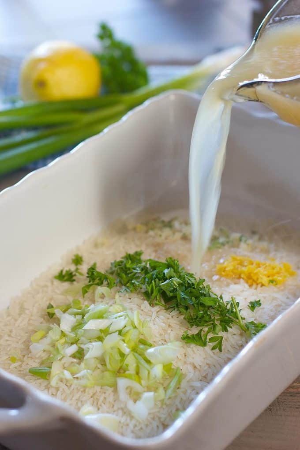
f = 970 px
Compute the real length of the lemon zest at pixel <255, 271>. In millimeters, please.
59 millimeters.

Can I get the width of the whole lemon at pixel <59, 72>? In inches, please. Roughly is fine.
Just about 2 inches.

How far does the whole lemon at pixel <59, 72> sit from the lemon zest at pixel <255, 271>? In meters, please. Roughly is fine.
About 0.36 meters apart.

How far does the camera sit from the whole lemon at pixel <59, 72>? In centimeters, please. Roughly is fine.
About 97 centimeters from the camera.

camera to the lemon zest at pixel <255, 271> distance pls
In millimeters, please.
It's about 715 millimeters away.

